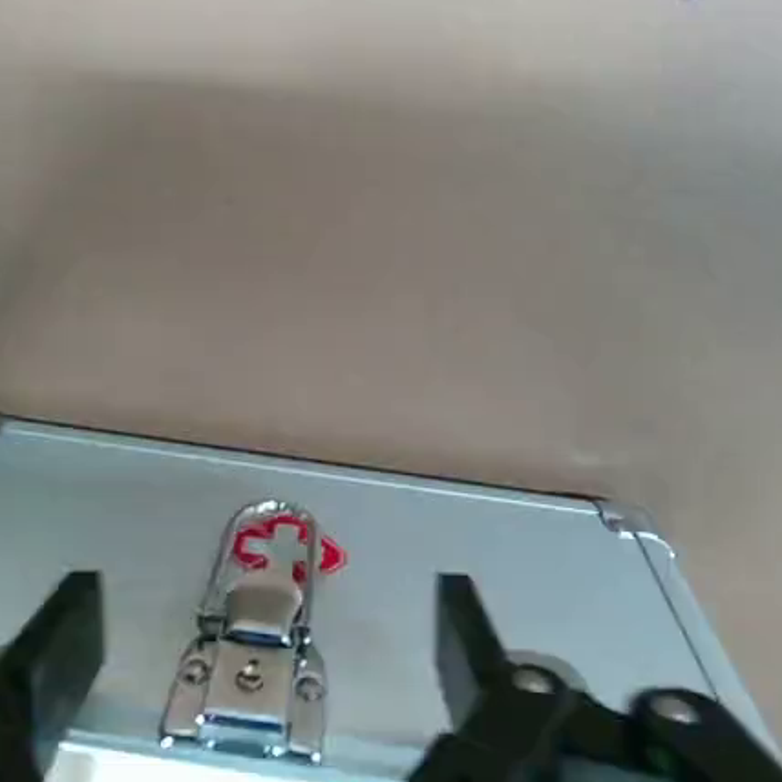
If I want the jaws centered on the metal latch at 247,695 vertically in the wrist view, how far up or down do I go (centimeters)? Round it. 2cm down
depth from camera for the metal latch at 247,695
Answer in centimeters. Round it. ~15cm
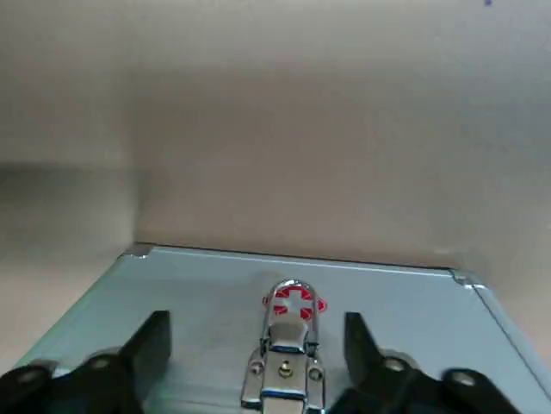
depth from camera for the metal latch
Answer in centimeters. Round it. ~14cm
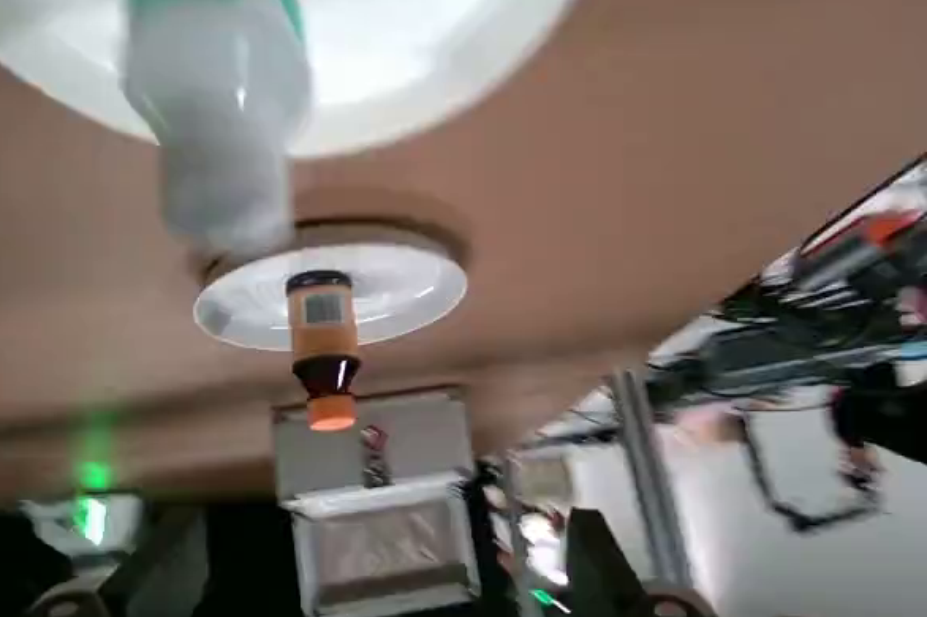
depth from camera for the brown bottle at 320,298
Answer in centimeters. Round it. ~40cm
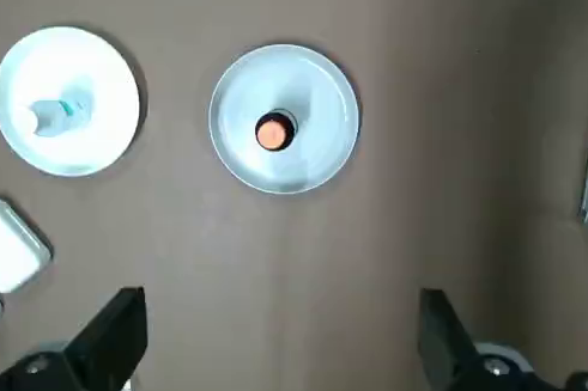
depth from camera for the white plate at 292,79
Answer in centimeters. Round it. ~58cm
